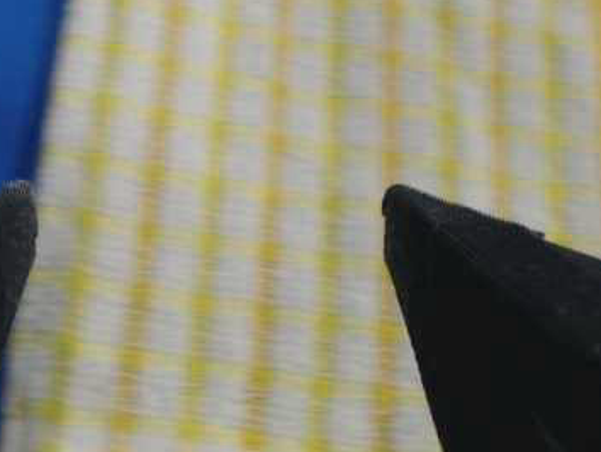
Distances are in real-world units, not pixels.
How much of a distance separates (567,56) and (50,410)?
149mm

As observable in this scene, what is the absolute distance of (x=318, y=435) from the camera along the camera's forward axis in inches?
8.92

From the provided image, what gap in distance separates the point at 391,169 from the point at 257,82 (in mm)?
36

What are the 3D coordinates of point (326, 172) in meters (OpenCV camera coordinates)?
(0.006, -0.012, 0.245)

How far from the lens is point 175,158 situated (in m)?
0.237

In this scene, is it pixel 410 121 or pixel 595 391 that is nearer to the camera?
pixel 595 391

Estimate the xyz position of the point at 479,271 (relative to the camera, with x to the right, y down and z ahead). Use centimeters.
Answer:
(1.9, 0.5, 11.7)

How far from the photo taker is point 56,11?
0.795 ft

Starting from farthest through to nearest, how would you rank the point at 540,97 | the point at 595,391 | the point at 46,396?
1. the point at 540,97
2. the point at 46,396
3. the point at 595,391

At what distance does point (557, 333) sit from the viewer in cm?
9.6

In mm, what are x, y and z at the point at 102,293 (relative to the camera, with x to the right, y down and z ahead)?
(-41, 14, 224)

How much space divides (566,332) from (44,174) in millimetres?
155

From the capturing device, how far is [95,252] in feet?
0.743

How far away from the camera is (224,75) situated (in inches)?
9.69

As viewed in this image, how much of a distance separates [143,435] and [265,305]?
38 millimetres

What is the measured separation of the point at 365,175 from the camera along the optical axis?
24.7cm

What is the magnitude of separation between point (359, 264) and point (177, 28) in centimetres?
6.8

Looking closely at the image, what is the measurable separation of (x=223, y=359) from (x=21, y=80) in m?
0.076

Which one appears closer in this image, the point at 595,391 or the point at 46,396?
the point at 595,391

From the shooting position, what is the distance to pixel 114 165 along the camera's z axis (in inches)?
9.17

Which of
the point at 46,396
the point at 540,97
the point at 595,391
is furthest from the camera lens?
the point at 540,97

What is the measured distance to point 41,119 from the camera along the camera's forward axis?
23.4 centimetres
